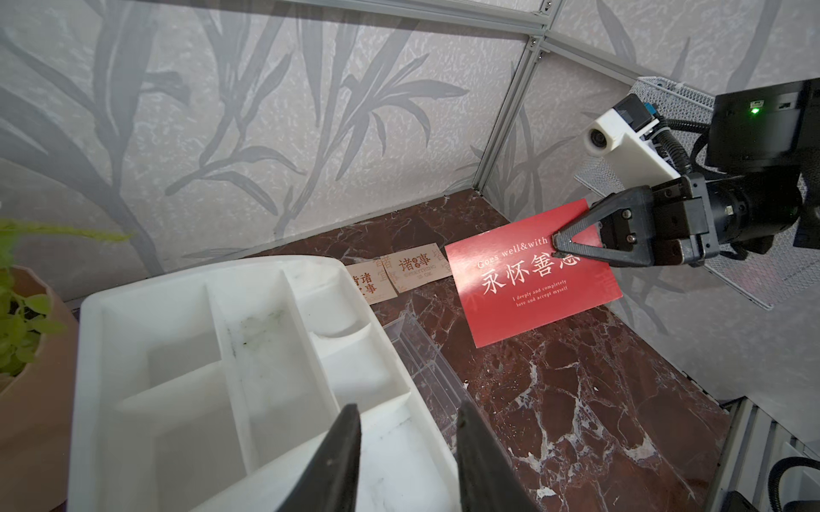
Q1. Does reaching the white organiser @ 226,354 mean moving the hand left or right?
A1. Left

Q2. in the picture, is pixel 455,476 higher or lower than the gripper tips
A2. Lower

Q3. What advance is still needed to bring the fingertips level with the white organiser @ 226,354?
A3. Approx. 7.2 cm

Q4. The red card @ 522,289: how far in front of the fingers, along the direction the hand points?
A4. Approx. 16.7 cm

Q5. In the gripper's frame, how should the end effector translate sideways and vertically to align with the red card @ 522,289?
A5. Right: 10.8 cm; down: 6.3 cm

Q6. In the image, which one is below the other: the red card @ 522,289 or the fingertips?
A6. The fingertips

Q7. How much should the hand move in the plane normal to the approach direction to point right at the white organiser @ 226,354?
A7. Left: 11.4 cm; down: 4.6 cm

